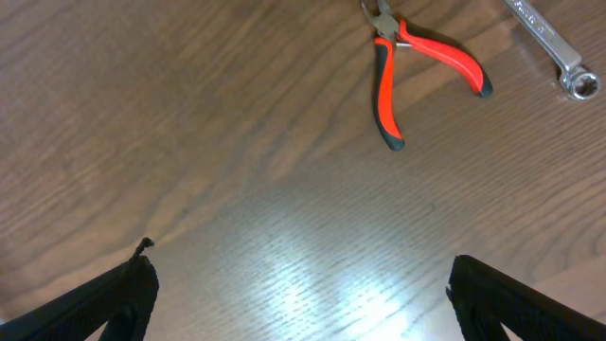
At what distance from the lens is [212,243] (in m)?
0.263

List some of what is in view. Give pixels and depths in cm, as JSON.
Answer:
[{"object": "silver wrench", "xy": [549, 43], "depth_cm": 20.6}]

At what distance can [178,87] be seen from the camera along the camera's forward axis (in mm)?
240

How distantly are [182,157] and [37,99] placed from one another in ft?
0.424

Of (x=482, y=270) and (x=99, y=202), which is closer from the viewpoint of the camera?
(x=482, y=270)

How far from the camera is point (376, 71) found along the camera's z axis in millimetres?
227

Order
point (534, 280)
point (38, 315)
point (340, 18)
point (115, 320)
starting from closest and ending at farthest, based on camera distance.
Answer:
1. point (38, 315)
2. point (115, 320)
3. point (340, 18)
4. point (534, 280)

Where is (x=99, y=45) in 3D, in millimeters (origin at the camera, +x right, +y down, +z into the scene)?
(-157, -97, 239)

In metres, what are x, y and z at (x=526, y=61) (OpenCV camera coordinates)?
(0.163, -0.077, 0.218)

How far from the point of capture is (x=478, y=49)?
21.9 centimetres

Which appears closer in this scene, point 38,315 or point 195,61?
point 38,315

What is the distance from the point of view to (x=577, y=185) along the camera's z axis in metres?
0.231

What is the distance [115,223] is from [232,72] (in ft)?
0.545

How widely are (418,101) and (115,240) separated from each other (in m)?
0.278

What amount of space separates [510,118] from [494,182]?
49mm

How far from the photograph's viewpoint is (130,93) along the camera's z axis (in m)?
0.244

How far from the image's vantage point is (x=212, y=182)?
0.828 feet

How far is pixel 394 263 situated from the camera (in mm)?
254
